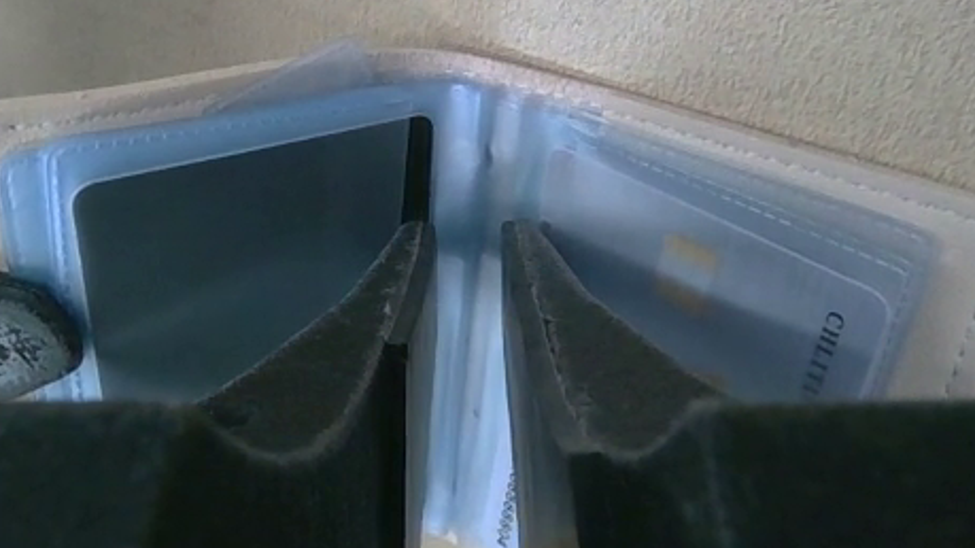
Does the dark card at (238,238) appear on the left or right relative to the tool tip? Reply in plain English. My answer: left.
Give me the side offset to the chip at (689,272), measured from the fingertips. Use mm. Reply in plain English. 33 millimeters right.
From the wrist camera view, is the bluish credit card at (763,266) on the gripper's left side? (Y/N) N
